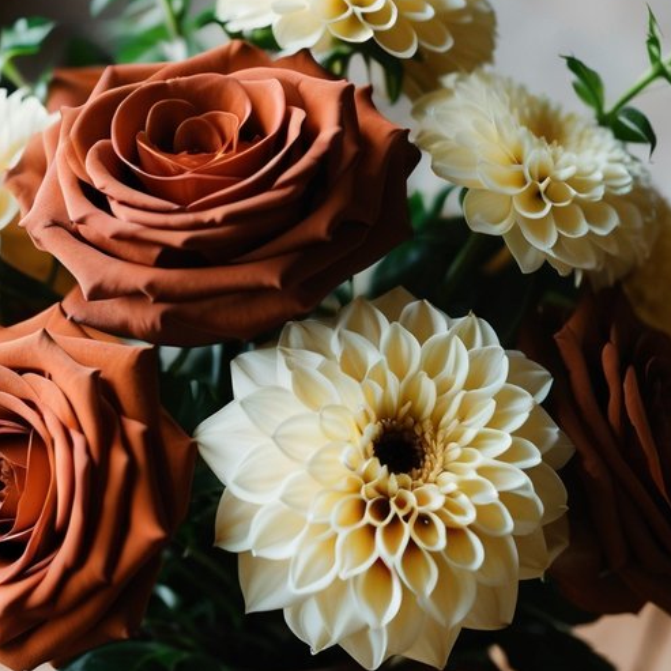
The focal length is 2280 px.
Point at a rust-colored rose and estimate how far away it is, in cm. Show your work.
Location: (214, 192)
Edges: (22, 208), (408, 172)
Size in the image = √((408 − 22)² + (208 − 172)²) = 388 px
Physical size ≈ 10.3 cm
Distance = focal length × physical size / size in the image = 2280 × 10.3 / 388 = 60.5 cm
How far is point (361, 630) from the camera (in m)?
0.602
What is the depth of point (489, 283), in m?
0.694
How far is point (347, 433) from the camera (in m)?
0.605
